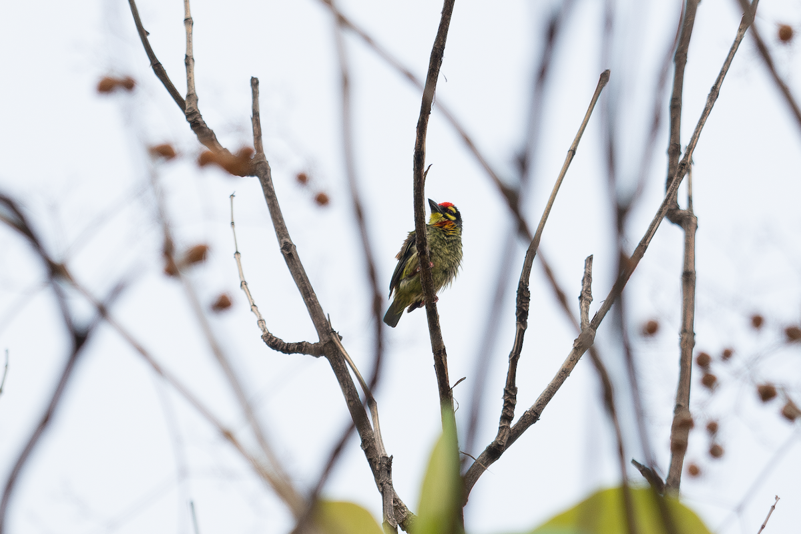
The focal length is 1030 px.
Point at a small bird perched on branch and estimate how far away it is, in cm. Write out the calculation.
Position in the image: (440, 261)
Opposite edges: (388, 324), (457, 209)
Span in pixels = √((457 − 388)² + (324 − 209)²) = 134 px
Real span ≈ 15.0 cm
Distance = focal length × real span ÷ span in pixels = 1030 × 15.0 ÷ 134 = 115.3 cm
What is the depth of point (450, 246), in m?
1.178
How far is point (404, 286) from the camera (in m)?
1.147
